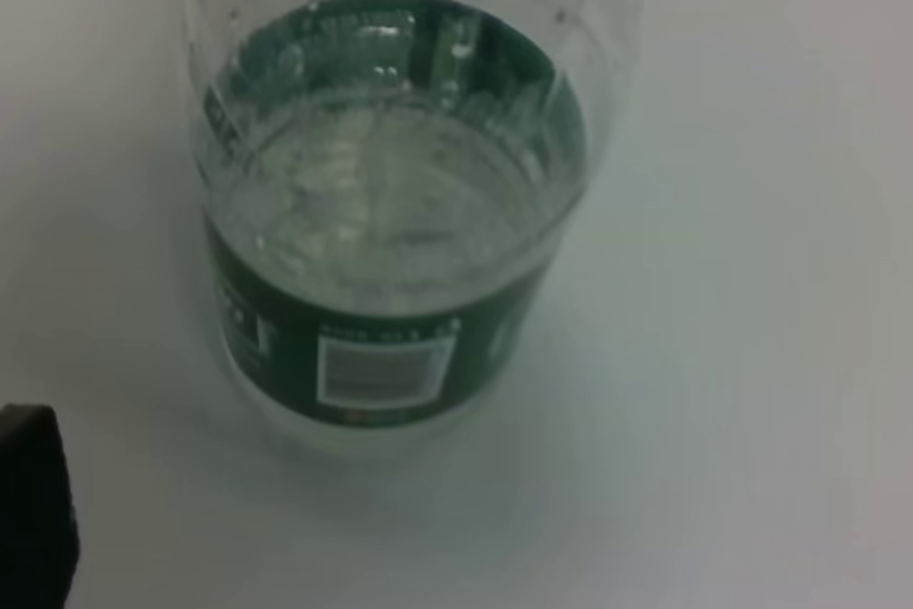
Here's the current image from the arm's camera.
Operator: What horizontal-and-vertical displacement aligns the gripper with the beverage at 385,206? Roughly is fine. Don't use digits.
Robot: Left: two centimetres, then up: zero centimetres.
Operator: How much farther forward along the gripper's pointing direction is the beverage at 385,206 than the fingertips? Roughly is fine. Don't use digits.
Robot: Nine centimetres.
